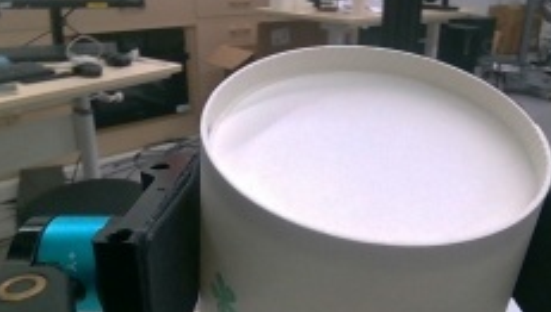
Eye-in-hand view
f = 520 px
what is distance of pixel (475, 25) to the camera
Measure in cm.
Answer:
~427.1 cm
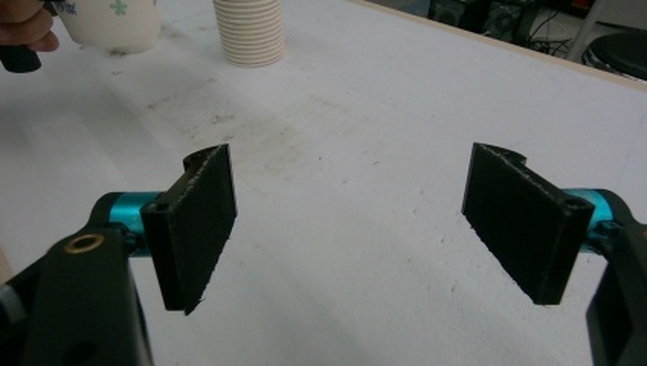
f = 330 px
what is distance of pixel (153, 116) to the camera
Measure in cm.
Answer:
~30.6 cm
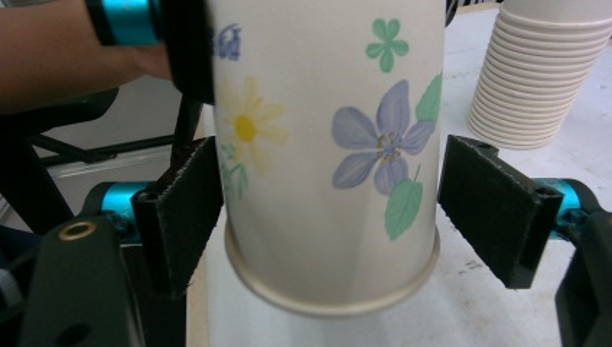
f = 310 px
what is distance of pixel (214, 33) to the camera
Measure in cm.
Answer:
~8.1 cm
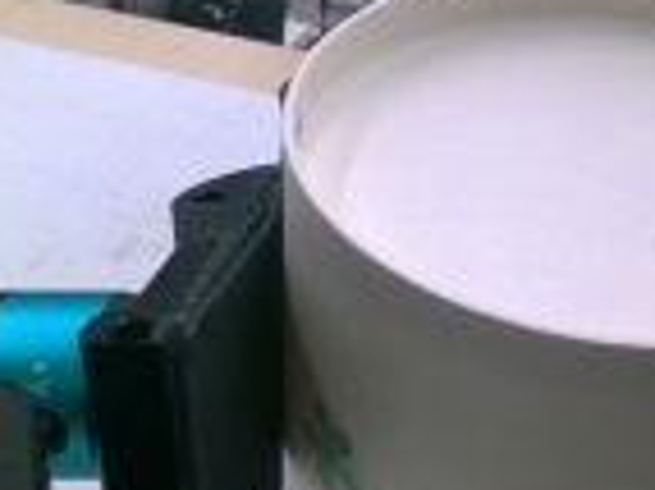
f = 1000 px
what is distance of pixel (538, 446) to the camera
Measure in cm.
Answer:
~7.2 cm
